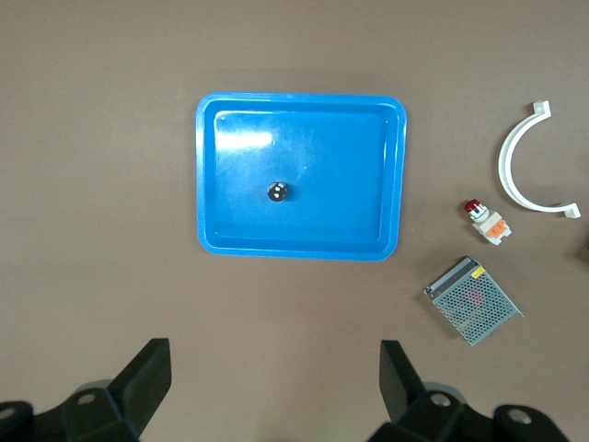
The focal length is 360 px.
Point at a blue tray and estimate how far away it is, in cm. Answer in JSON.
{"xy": [332, 147], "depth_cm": 59.5}
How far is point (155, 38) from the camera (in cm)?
57.5
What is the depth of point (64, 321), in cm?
66.7
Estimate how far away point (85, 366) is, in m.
0.682
